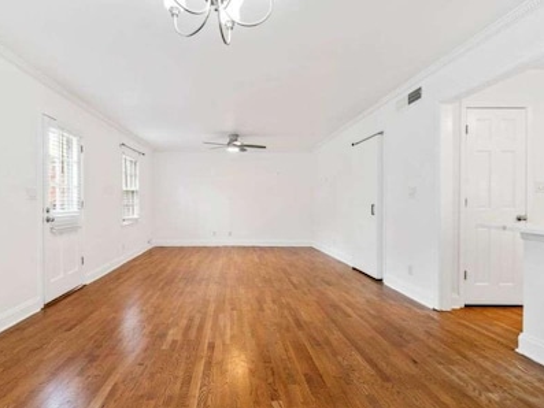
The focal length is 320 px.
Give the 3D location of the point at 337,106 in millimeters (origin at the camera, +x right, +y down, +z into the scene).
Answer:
(918, -1447, 4918)

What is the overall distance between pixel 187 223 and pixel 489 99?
271 inches

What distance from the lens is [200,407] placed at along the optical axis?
1.79 metres

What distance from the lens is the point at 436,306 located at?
376 cm

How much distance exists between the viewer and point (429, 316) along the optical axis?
354cm

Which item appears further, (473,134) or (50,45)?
(473,134)

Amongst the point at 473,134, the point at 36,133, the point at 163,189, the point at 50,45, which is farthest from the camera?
the point at 163,189

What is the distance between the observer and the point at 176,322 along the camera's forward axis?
10.0 feet

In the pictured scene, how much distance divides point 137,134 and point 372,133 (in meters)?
4.51

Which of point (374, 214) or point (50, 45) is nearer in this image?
point (50, 45)

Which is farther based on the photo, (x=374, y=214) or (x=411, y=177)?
(x=374, y=214)

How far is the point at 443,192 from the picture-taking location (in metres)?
3.69

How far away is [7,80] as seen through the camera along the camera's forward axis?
277cm

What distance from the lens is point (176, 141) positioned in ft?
23.5

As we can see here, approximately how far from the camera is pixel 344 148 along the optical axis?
6.59 meters

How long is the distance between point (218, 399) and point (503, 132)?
4031mm

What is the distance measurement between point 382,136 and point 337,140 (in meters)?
2.07

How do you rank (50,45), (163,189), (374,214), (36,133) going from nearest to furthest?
1. (50,45)
2. (36,133)
3. (374,214)
4. (163,189)

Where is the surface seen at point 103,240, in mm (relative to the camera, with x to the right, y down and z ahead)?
(-2820, 602, 5007)

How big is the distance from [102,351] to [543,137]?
4986 mm

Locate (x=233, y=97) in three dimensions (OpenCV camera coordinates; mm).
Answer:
(-550, -1421, 4273)

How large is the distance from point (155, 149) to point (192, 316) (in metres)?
6.10

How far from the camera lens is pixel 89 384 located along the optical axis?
1.95 meters
